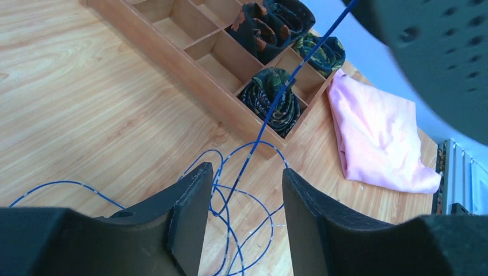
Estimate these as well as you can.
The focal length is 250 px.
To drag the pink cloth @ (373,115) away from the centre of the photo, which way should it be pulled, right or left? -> right
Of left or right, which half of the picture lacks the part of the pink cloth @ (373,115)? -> left
